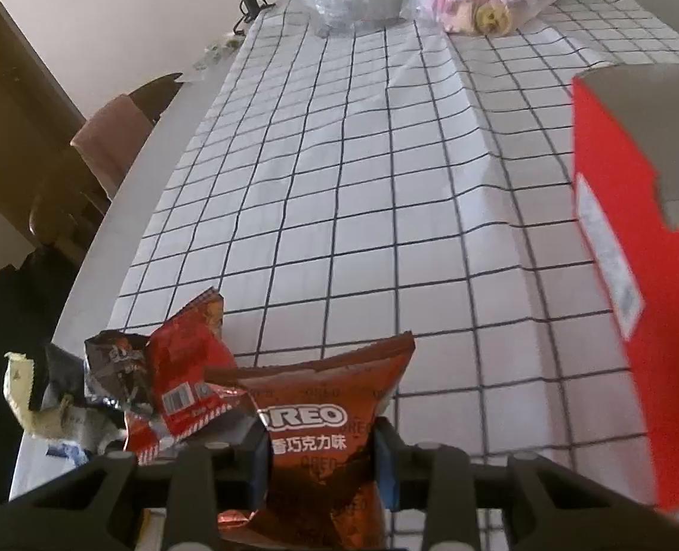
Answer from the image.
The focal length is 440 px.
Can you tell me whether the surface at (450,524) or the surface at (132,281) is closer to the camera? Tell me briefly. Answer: the surface at (450,524)
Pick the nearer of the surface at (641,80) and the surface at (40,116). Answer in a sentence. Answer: The surface at (641,80) is nearer.
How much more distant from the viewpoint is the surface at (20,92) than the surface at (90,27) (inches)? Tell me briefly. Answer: 38.7in farther.
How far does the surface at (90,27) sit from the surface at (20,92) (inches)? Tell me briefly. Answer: ~61.3in
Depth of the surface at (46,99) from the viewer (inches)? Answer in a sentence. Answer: That's 79.7in.
